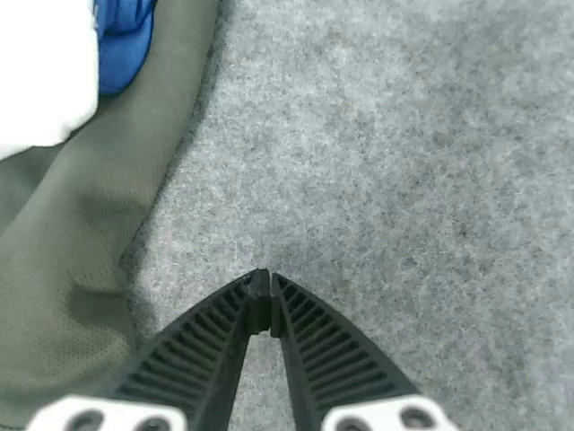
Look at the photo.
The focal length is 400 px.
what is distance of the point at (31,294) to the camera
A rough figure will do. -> 0.12 meters
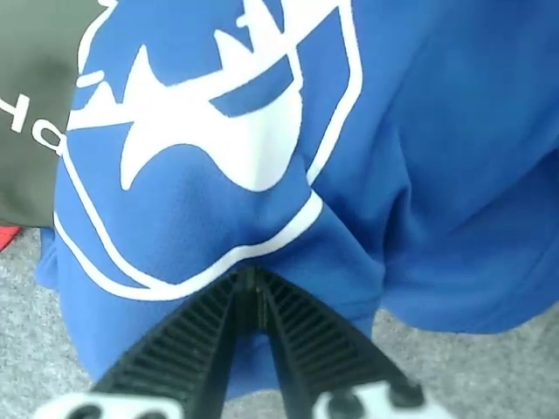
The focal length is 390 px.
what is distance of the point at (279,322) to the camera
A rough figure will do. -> 0.10 meters
